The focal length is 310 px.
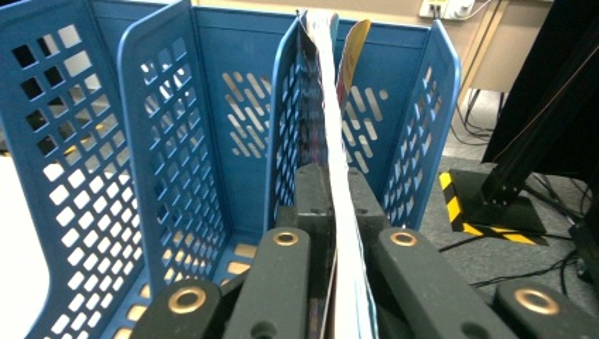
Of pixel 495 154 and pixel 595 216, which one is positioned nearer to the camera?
pixel 595 216

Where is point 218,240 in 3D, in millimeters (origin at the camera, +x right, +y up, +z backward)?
(-90, -80, -342)

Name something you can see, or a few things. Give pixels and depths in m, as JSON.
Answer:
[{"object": "rack", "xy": [175, 141], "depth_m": 0.221}]

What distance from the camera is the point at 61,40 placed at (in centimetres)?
20.7

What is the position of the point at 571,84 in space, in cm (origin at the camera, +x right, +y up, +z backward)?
(80.2, 25.1, -89.7)

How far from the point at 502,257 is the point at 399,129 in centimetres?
112.2

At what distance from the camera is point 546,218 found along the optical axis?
1.210m

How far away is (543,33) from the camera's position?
0.917 meters

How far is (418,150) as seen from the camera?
18.2 cm

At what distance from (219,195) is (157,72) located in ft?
0.523

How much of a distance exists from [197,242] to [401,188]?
0.629 feet

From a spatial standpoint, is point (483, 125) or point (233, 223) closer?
point (233, 223)

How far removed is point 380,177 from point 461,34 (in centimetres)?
115.0

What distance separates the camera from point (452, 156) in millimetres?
1476

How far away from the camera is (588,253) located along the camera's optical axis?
3.271ft

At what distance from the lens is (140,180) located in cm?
18.8

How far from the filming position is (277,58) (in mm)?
148

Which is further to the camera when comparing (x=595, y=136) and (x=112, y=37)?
(x=595, y=136)
